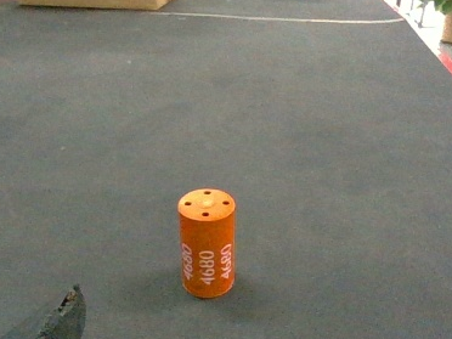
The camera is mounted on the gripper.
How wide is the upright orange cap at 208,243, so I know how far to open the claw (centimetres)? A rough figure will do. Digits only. 4
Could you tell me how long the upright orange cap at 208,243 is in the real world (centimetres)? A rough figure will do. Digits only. 9
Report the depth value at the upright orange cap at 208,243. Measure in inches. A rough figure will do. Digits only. 15
